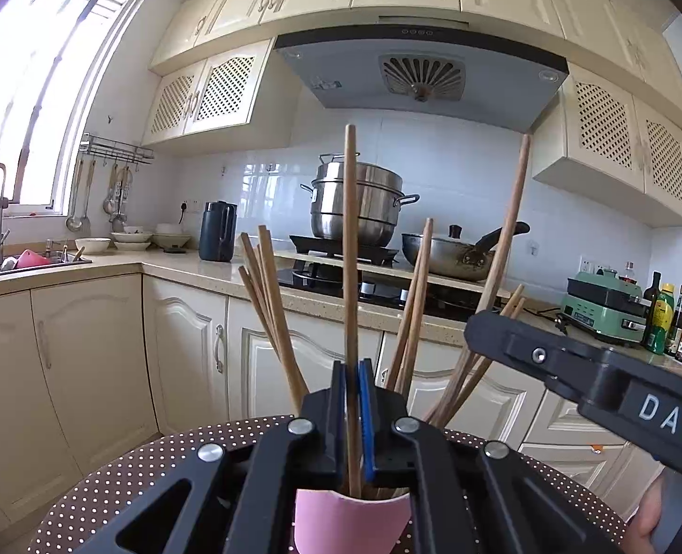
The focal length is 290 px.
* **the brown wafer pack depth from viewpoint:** Not in the image
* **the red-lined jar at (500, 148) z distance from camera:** Can't see any red-lined jar
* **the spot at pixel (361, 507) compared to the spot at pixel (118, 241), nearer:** The spot at pixel (361, 507)
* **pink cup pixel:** (351, 532)
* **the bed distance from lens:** Bed not found
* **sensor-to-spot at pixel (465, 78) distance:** 73 cm
